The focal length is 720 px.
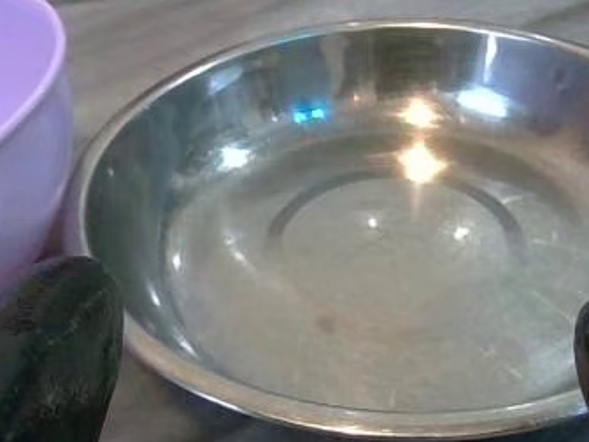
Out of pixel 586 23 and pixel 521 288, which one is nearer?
pixel 521 288

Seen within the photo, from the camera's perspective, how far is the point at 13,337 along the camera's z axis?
72 millimetres

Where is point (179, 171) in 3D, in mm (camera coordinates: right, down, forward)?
(-33, -14, 205)

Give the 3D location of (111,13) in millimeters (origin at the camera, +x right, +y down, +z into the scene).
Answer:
(-88, -99, 347)

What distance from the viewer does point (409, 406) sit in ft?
0.497

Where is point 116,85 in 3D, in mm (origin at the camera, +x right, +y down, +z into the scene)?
(-71, -54, 289)

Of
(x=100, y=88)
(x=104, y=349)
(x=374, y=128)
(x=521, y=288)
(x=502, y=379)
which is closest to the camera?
(x=104, y=349)

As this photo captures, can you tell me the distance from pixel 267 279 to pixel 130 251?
0.119 ft

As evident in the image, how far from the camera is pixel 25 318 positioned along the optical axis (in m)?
0.076

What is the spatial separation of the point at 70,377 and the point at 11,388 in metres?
0.013

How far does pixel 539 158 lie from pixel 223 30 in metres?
0.166

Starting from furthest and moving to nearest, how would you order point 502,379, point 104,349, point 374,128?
point 374,128 → point 502,379 → point 104,349

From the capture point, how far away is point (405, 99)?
229 mm

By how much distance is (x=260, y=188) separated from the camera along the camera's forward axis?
0.212 metres

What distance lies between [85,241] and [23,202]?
16mm

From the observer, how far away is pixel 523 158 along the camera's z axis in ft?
0.692

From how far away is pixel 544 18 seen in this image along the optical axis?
0.304 metres

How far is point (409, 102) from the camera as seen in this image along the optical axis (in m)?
0.228

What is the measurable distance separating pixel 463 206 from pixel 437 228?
0.012m

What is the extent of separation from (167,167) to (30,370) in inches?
5.44

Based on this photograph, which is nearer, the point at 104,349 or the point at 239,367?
the point at 104,349

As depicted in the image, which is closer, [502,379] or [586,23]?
[502,379]

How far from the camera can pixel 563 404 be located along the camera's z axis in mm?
114
